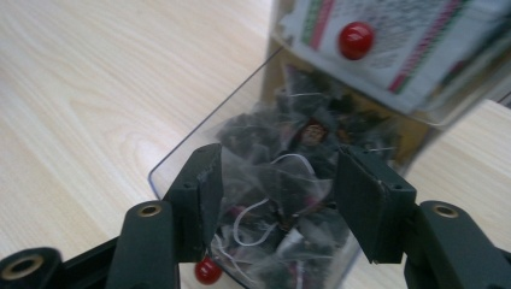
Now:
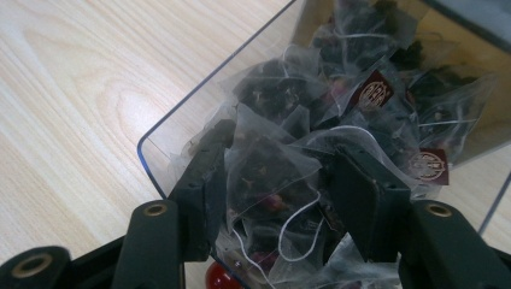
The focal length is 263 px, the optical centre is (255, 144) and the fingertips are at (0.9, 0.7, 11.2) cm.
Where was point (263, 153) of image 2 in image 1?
[234, 179]
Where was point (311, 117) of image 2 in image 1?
[270, 152]
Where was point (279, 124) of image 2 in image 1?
[247, 159]
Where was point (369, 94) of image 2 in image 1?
[309, 134]
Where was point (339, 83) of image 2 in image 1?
[287, 127]
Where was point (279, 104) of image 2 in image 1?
[247, 144]
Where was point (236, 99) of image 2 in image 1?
[218, 142]
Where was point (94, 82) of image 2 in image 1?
[118, 135]
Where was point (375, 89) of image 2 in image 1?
[313, 130]
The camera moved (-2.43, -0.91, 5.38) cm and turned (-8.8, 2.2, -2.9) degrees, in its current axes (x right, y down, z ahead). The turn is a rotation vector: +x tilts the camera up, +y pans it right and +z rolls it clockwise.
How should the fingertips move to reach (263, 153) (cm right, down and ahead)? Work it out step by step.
In image 1: (234, 179)
Lens distortion: small
Without the rotation = (234, 179) rotated by (8.8, -2.2, 2.9) degrees = (223, 137)
Parallax in x = 223 - 263 = -40 px
Pixels from centre = 223 - 255 = -32 px
Depth = (focal length * move right - pixels from centre * move ahead) / parallax = (263 * (-2.43) - (-32) * 5.38) / (-40) = (-639.09 - (-172.16)) / (-40) = -466.93 / (-40) = 11.7 cm
Right of the camera = (x - centre x) * depth / focal length = (263 - 255) * 11.7 / 263 = 0.4 cm
Down from the camera = (y - centre y) * depth / focal length = (153 - 144) * 11.7 / 263 = 0.4 cm
From the fingertips = (right, down, depth) - fingertips = (0.4, 0.4, 11.7) - (0.9, 0.7, 11.2) = (-0.5, -0.3, 0.5) cm
If I closed now, would that point be between the fingertips? maybe
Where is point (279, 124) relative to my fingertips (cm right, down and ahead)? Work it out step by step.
In image 1: (247, 159)
Lens distortion: small
Without the rotation = (247, 159) rotated by (8.8, -2.2, 2.9) degrees = (237, 118)
Parallax in x = 237 - 279 = -42 px
Pixels from centre = 237 - 255 = -18 px
Depth = (focal length * move right - pixels from centre * move ahead) / parallax = (263 * (-2.43) - (-18) * 5.38) / (-42) = (-639.09 - (-96.84)) / (-42) = -542.25 / (-42) = 12.9 cm
Right of the camera = (x - centre x) * depth / focal length = (279 - 255) * 12.9 / 263 = 1.2 cm
Down from the camera = (y - centre y) * depth / focal length = (124 - 144) * 12.9 / 263 = -1.0 cm
From the fingertips = (right, down, depth) - fingertips = (1.2, -1.0, 12.9) - (0.9, 0.7, 11.2) = (0.3, -1.7, 1.7) cm
If I closed now, would that point be between the fingertips? no
